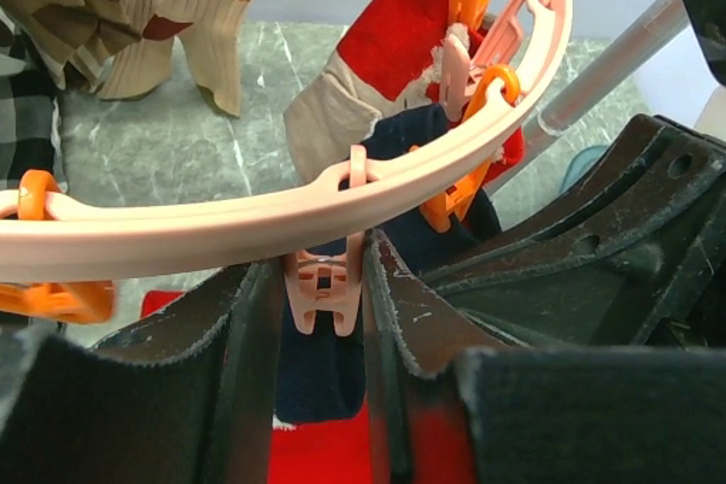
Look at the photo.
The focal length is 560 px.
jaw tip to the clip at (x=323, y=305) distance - 1.9 centimetres
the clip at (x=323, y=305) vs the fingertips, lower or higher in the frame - lower
